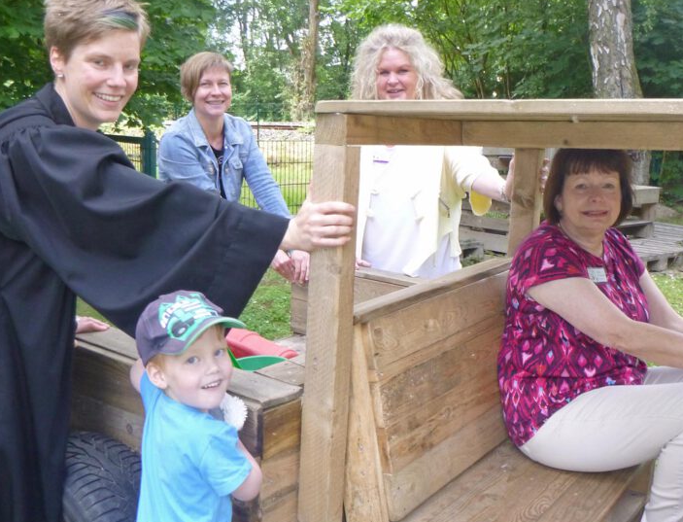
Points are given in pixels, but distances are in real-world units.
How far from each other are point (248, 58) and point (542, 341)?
1567 inches

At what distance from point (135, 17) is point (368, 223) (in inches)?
59.6

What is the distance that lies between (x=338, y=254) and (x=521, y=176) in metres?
1.34

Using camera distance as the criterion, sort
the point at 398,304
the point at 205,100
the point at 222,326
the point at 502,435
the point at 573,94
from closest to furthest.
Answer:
the point at 222,326, the point at 398,304, the point at 502,435, the point at 205,100, the point at 573,94

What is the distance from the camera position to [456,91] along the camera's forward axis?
340 cm

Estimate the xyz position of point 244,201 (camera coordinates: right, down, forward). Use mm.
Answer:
(-1459, -891, 10955)

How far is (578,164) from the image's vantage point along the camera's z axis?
2330mm

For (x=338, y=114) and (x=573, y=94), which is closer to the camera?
(x=338, y=114)

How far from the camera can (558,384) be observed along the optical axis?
2.24 meters

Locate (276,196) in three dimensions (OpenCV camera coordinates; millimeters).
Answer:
(-356, -352, 3997)

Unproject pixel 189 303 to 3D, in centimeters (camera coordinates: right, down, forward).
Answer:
(-34, 10, 163)

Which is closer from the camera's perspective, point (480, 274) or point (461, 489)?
point (461, 489)

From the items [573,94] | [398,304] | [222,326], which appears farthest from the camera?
[573,94]

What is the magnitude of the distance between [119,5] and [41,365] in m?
0.98

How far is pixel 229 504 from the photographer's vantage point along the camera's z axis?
67.7 inches

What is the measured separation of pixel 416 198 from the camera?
124 inches

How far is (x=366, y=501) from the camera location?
6.28ft

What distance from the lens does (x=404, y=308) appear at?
6.73ft

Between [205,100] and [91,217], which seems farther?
[205,100]

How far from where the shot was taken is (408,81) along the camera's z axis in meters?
3.15

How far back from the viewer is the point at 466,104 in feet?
5.06

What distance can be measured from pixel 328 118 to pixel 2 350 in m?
1.02

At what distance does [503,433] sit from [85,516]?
133 cm
